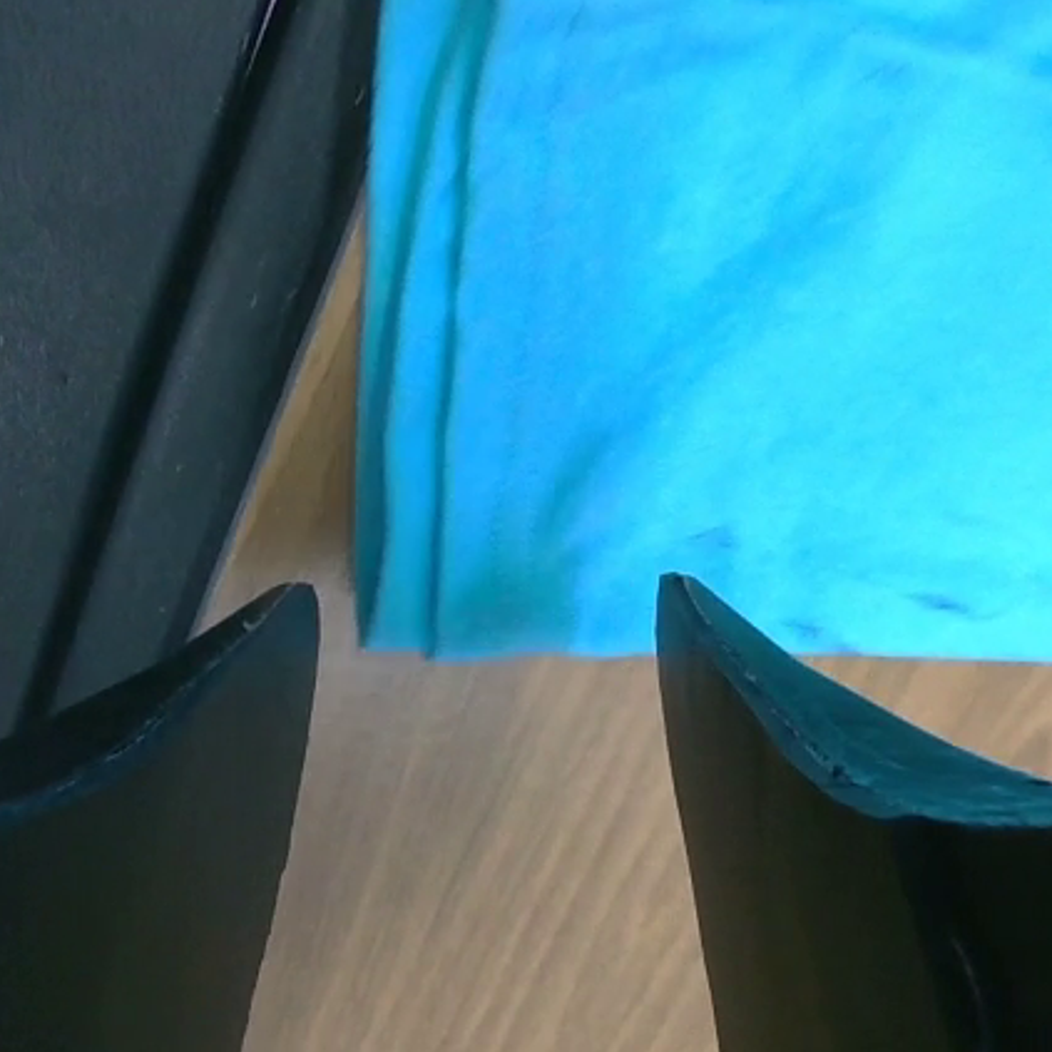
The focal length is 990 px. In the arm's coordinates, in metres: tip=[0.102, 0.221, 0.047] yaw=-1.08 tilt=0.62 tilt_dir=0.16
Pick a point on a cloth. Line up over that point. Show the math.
Cloth: pixel (844, 225)
Spot straight below the gripper: (463, 556)
Error right in the image ≈ 0.068 m
Error up in the image ≈ 0.053 m
Image right, in the arm's axes = (cos(yaw), sin(yaw)) = (cos(-1.08), sin(-1.08)) = (0.471, -0.882)
Image up, in the arm's axes = (-sin(yaw), cos(yaw)) = (0.882, 0.471)
Move = error right × image right + error up × image up = 0.068 × (0.471, -0.882) + 0.053 × (0.882, 0.471) = (0.079, -0.035) m
Goal = tip + move = (0.102, 0.221) + (0.079, -0.035) = (0.181, 0.186) m
Length of the move = √(0.079² + (-0.035)²) = 0.086 m
Already lined up (within 0.02 m)? 0.086 ≥ 0.02, so no
